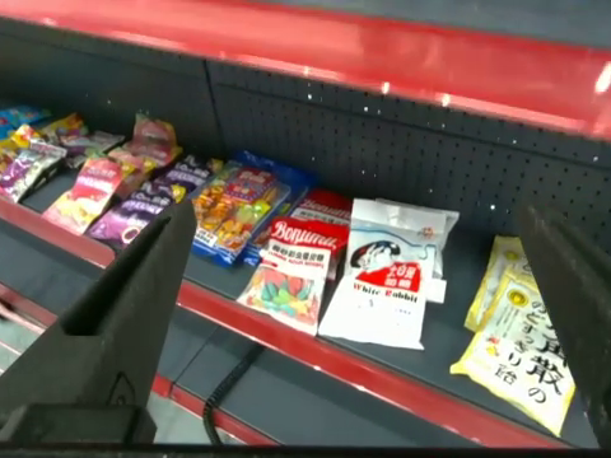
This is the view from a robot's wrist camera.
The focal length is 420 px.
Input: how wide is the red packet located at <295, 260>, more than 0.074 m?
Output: yes
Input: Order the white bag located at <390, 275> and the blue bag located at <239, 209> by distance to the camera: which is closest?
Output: The white bag is closer.
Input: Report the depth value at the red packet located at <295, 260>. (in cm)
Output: I'd estimate 61.2 cm.
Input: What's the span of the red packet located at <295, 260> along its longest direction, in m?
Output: Roughly 0.160 m.
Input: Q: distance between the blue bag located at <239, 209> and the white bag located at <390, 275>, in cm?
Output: Approximately 27.8 cm.
